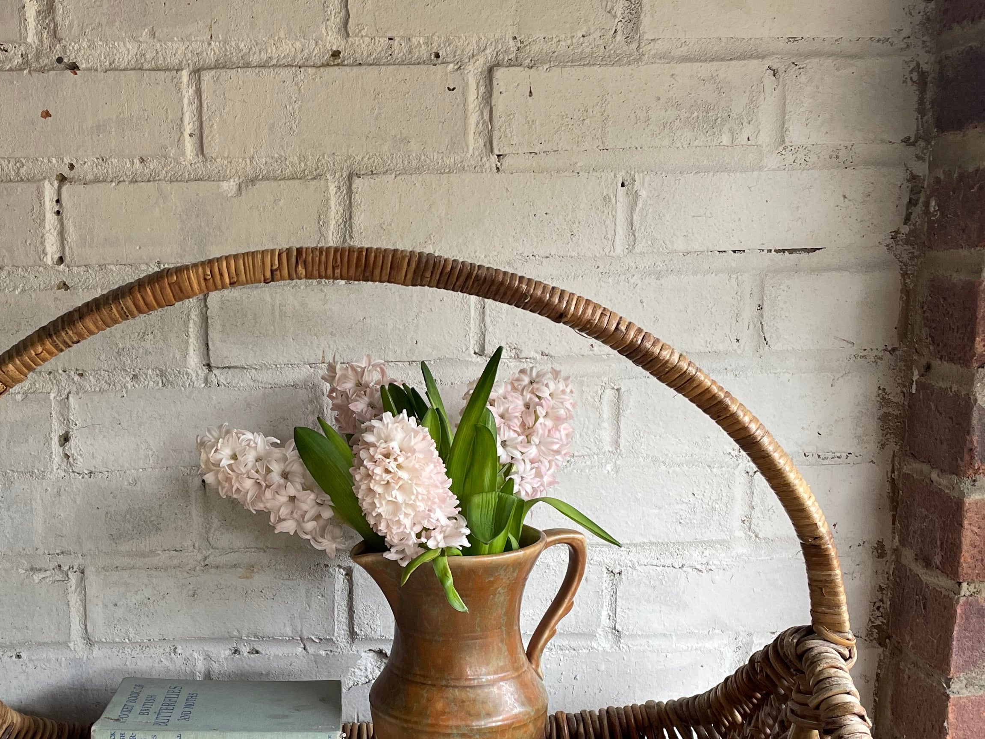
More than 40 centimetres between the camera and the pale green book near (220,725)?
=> Yes.
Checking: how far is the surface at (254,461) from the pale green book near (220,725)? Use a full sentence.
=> A straight line from the surface at (254,461) to the pale green book near (220,725) would be 18 centimetres long.
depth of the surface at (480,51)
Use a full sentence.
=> Looking through the camera, the surface at (480,51) is about 108 centimetres away.
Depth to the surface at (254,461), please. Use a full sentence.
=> Measured from the camera, the surface at (254,461) is 102 centimetres away.
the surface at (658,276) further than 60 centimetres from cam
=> Yes.
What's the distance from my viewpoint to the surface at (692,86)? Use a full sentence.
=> The estimated depth of the surface at (692,86) from the camera is 109 centimetres.
